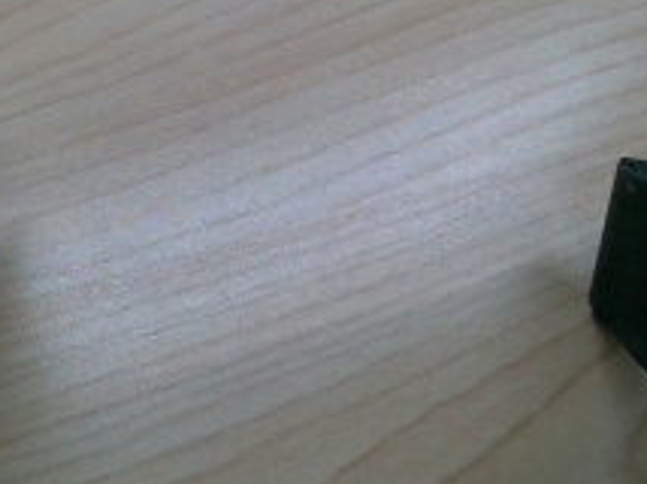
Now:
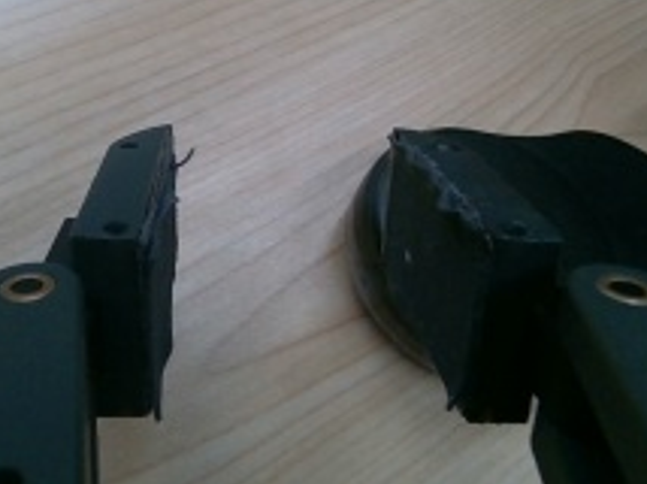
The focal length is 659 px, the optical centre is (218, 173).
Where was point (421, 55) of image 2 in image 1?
out of view
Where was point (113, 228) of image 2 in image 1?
on the gripper
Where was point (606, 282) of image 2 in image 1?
on the gripper
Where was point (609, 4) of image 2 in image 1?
out of view
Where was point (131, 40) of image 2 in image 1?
out of view
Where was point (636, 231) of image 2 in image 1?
out of view
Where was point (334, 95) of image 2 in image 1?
out of view
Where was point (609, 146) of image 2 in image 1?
out of view
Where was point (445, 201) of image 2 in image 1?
on the gripper
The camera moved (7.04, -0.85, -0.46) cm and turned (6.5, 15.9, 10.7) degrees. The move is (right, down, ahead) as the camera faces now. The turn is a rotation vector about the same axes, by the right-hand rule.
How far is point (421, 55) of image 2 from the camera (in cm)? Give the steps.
Same point in image 1: out of view, so can't triangulate
Depth by eye ≈ 16.6 cm
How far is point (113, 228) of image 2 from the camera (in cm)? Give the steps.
Same point in image 1: it moves with the camera, so can't triangulate
Depth by eye ≈ 7.4 cm
